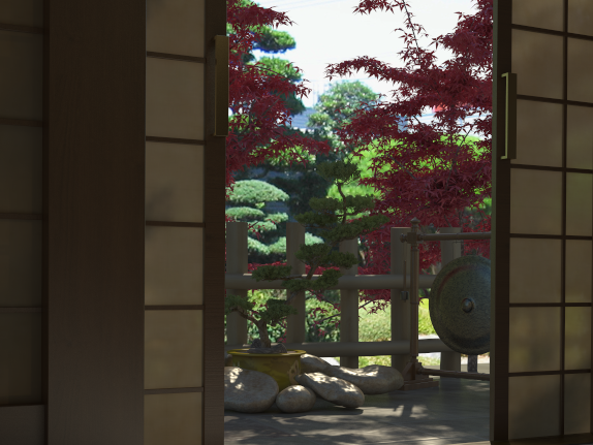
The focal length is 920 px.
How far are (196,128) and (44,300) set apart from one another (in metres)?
0.72

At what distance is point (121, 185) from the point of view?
2474mm

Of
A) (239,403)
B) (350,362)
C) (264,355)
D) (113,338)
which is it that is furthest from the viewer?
(350,362)

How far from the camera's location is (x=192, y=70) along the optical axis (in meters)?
2.80

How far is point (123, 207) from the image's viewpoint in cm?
248

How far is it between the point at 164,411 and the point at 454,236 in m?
3.12

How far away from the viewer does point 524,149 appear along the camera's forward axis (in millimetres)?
3351

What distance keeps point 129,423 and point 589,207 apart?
1958 millimetres

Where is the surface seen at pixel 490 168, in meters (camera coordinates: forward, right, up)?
(7.04, 1.47, 0.40)

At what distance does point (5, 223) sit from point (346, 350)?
3638mm

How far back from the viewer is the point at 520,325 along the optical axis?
3306mm

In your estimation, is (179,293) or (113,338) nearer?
(113,338)

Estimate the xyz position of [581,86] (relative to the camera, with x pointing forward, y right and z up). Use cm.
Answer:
(348, 106, 51)

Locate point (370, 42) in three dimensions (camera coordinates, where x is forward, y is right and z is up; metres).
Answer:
(9.97, 0.79, 1.91)

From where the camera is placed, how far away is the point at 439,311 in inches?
217

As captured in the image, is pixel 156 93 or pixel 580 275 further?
pixel 580 275

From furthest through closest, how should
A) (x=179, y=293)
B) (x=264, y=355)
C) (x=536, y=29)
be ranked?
(x=264, y=355) → (x=536, y=29) → (x=179, y=293)

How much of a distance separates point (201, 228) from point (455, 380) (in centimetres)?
369

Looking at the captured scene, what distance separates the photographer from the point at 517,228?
3320 mm

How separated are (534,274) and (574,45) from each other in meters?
0.87

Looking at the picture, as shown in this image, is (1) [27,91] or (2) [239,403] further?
(2) [239,403]

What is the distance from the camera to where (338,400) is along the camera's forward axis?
4568 mm

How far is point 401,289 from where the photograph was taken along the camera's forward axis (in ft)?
20.1
